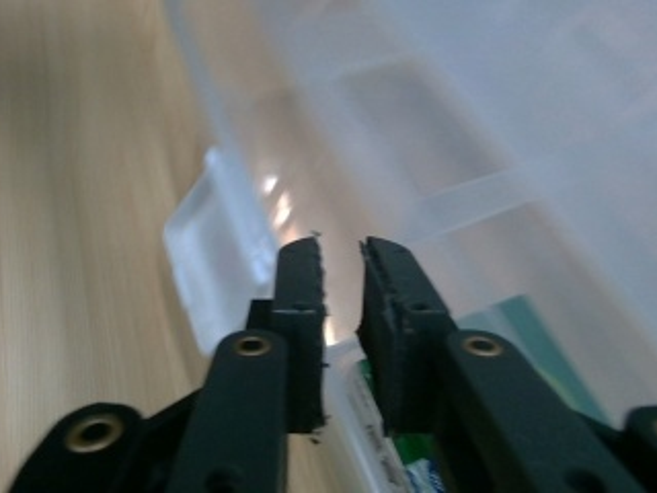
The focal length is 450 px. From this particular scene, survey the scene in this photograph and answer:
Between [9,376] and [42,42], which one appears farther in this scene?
[42,42]

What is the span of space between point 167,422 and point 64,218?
244mm

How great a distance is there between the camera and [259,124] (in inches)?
12.27

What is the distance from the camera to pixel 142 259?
0.827 feet

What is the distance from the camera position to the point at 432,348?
0.076m

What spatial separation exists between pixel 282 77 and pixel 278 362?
31.1cm

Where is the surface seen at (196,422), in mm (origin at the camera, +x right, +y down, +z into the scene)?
(-16, 22, 54)

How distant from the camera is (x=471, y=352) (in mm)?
70

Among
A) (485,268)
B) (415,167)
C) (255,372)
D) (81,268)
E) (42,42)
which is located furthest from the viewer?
(42,42)

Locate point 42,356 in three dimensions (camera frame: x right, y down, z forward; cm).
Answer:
(-14.6, 5.6, 21.9)

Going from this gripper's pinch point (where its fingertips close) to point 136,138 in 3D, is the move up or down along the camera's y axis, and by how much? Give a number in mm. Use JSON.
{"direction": "up", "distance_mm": 80}

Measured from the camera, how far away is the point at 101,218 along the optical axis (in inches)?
10.31

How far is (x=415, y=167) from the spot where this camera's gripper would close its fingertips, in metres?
0.214

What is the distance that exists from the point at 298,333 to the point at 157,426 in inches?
1.07

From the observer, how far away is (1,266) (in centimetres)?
23.9

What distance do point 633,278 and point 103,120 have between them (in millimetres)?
360

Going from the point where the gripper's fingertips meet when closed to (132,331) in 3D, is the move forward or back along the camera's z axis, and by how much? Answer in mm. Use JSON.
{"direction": "forward", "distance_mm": 119}

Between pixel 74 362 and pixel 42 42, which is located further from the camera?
pixel 42 42

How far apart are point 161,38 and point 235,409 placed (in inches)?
14.42

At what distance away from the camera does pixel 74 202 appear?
0.265 meters

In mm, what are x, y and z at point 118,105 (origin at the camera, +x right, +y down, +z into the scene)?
(-150, -100, 308)

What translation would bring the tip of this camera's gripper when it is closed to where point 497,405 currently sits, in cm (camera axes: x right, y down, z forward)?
(1.9, 1.4, -5.4)

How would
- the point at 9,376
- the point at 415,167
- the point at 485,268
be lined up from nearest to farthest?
1. the point at 9,376
2. the point at 485,268
3. the point at 415,167

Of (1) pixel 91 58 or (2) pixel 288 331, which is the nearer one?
(2) pixel 288 331

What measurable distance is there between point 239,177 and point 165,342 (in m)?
0.111

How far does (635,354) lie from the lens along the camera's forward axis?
0.854ft

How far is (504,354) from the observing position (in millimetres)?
70
